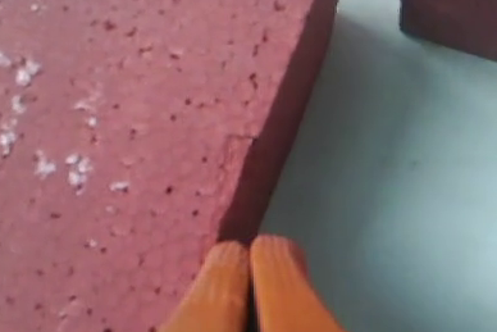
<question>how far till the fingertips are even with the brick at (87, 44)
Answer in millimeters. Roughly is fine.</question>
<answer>Roughly 24 mm ahead of the tips.</answer>
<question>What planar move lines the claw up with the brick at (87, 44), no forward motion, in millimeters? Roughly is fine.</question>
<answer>Move the gripper 33 mm to the left and 41 mm up.</answer>
